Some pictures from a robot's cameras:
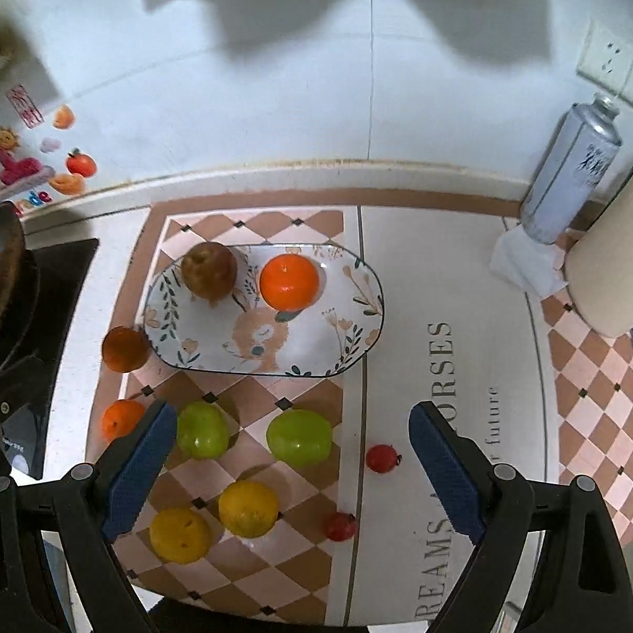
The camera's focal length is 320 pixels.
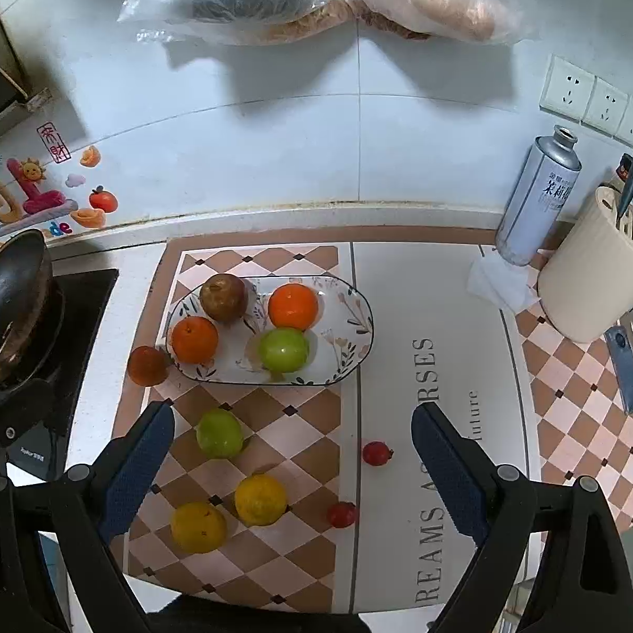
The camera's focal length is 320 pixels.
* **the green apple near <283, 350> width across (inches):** 2.3
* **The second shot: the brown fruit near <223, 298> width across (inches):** 2.6
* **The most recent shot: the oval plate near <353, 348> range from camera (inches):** 15.8
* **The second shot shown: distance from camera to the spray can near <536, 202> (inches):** 13.5
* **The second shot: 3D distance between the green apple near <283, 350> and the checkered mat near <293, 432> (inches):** 4.0
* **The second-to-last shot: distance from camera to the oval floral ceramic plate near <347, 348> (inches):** 13.3
